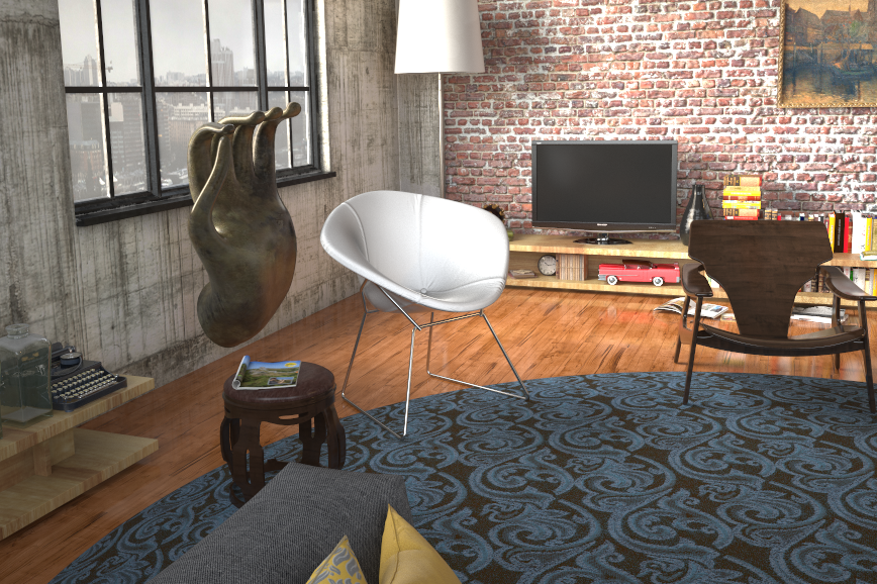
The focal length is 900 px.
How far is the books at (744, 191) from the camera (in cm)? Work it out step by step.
Edge pixels: (722, 191), (761, 193)
True span ≈ 28.1 cm
Span in pixels = √((761 - 722)² + (193 - 191)²) = 39 px
Distance = focal length · true span / span in pixels = 900 · 28.1 / 39 = 648.5 cm
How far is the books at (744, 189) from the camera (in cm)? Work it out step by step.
Edge pixels: (723, 190), (760, 189)
True span ≈ 27.2 cm
Span in pixels = √((760 - 723)² + (190 - 189)²) = 37 px
Distance = focal length · true span / span in pixels = 900 · 27.2 / 37 = 661.6 cm
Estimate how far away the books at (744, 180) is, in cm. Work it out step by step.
Edge pixels: (723, 180), (761, 181)
True span ≈ 27.5 cm
Span in pixels = √((761 - 723)² + (181 - 180)²) = 38 px
Distance = focal length · true span / span in pixels = 900 · 27.5 / 38 = 651.3 cm
